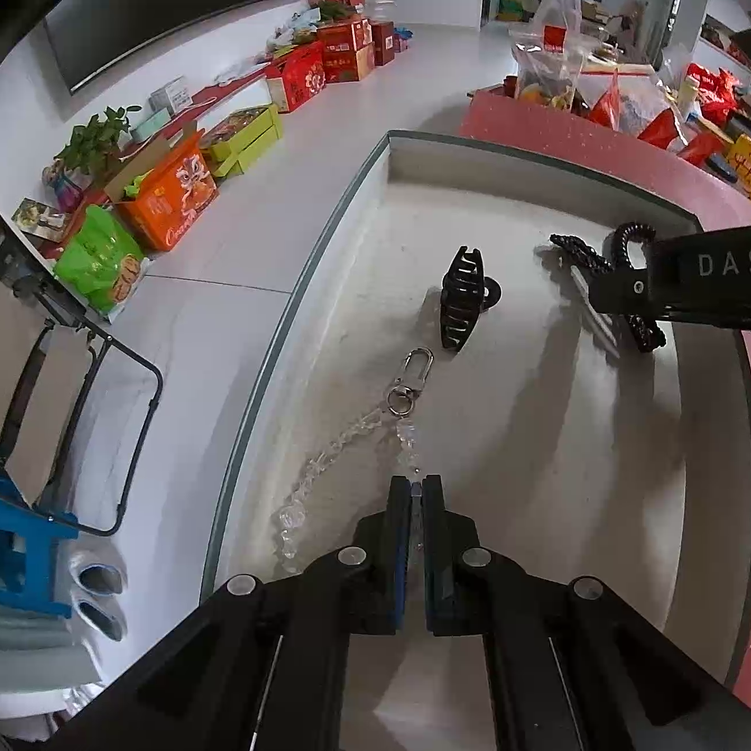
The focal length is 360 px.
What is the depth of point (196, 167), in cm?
87.9
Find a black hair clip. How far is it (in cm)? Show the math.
Location: (470, 293)
Edges: (441, 342), (483, 267)
Apparent size = sqrt((483 - 441)**2 + (342 - 267)**2) = 86 px
Real size ~ 3.6 cm
Distance from the camera = focal length * real size / apparent size = 360 * 3.6 / 86 = 15.1 cm
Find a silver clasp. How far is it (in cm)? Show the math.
Location: (409, 382)
Edges: (392, 414), (427, 348)
Apparent size = sqrt((427 - 392)**2 + (414 - 348)**2) = 75 px
Real size ~ 3.2 cm
Distance from the camera = focal length * real size / apparent size = 360 * 3.2 / 75 = 15.4 cm
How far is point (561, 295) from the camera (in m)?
0.164
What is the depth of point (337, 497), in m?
0.128
